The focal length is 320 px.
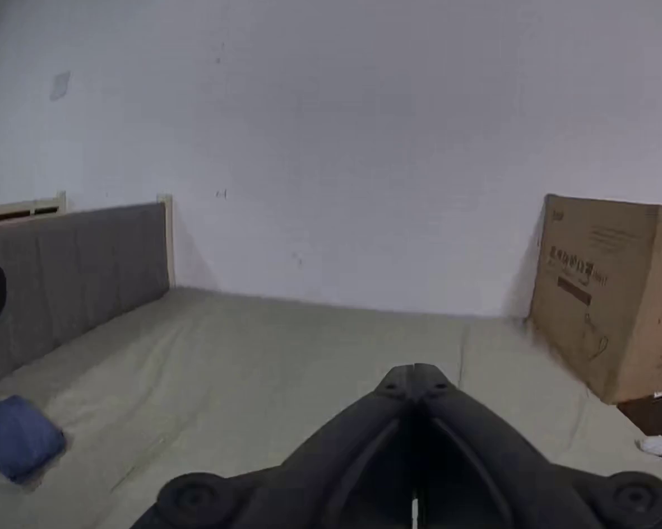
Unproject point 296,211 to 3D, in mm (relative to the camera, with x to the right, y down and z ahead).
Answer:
(-132, -194, 1175)

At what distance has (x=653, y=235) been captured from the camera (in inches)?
16.27

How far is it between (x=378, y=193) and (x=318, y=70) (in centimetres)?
51.7

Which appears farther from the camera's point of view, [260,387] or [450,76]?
[450,76]

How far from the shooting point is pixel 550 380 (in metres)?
0.651

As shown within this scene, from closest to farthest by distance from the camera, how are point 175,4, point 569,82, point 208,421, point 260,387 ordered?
point 208,421 → point 260,387 → point 569,82 → point 175,4

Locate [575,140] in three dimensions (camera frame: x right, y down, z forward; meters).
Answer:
(0.882, -0.460, 0.865)

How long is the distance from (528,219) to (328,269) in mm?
774

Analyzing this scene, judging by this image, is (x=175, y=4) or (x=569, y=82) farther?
(x=175, y=4)

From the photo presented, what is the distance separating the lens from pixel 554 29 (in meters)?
0.763

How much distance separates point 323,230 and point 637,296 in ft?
3.296

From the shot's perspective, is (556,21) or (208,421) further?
(556,21)

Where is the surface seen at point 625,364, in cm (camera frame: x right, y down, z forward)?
(64.9, 25.5, 48.5)

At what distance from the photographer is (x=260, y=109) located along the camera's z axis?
1.115 meters

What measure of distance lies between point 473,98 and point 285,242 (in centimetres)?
87.2

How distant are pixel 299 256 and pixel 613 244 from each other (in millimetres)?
1032

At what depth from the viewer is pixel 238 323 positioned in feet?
3.340

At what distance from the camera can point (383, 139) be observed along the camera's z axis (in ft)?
3.435

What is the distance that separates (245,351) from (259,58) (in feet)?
3.430

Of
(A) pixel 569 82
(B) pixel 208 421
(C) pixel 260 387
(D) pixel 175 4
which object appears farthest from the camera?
(D) pixel 175 4

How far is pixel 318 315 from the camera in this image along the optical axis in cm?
112.0

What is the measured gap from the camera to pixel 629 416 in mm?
447

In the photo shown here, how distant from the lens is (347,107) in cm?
104.6
